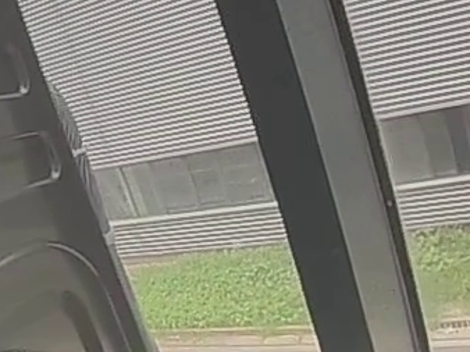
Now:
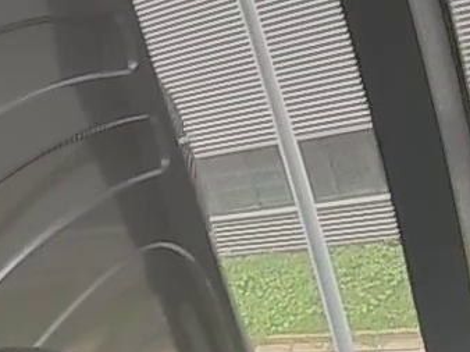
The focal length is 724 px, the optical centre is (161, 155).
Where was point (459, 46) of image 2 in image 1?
[352, 62]
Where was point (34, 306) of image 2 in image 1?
out of view
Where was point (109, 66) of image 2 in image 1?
out of view
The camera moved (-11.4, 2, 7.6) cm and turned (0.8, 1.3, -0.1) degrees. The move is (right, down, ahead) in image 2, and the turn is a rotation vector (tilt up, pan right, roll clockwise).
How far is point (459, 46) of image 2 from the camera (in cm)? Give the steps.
Same point in image 1: (352, 62)
Lens distortion: too large to triangulate
Depth by eye ≈ 70.5 cm
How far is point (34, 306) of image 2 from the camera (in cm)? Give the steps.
Same point in image 1: out of view, so can't triangulate
Depth by eye ≈ 42.8 cm
